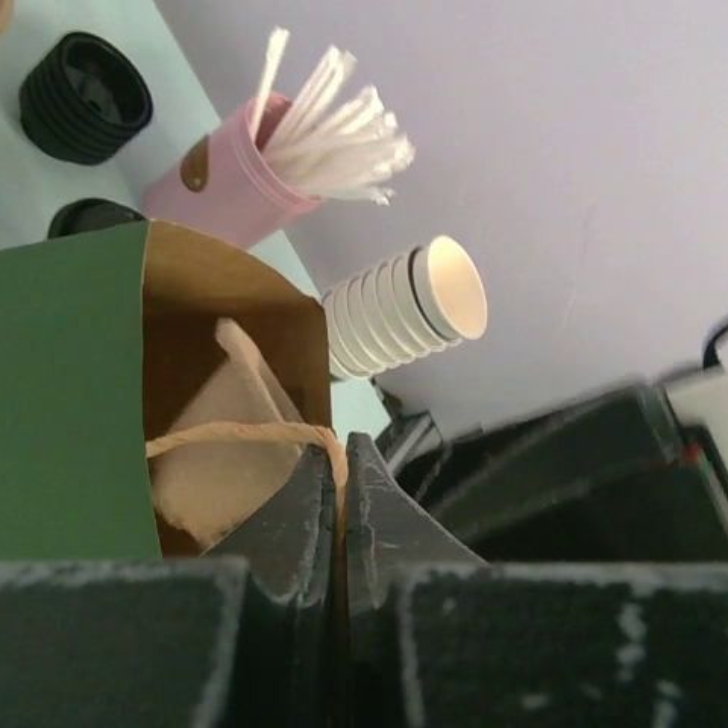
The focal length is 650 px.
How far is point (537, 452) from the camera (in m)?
0.188
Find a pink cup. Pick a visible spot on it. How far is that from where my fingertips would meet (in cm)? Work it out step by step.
Where the fingertips would meet: pixel (342, 444), depth ≈ 14.9 cm
Pink cup: pixel (219, 193), depth ≈ 55.7 cm
Forward = object depth - fingertip depth = 55.7 - 14.9 = 40.8 cm
Right of the fingertips ≈ -11.0 cm
Down from the fingertips ≈ -16.6 cm
Straight-line distance = √(forward² + right² + down²) = √(40.8² + (-11.0)² + (-16.6)²) = 45.4 cm
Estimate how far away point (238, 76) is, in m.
0.780
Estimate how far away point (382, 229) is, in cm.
78.6
